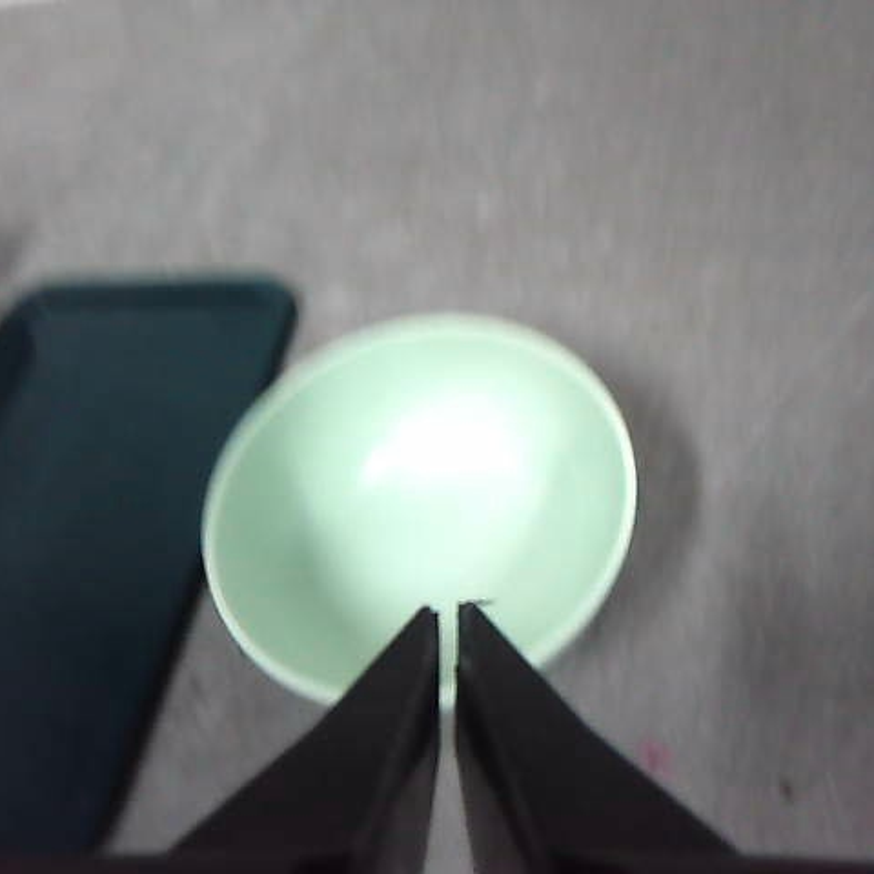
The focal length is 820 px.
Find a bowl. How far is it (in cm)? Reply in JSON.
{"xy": [439, 463], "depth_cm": 31.5}
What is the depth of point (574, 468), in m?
0.279
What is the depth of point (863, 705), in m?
0.239
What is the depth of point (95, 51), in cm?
53.7
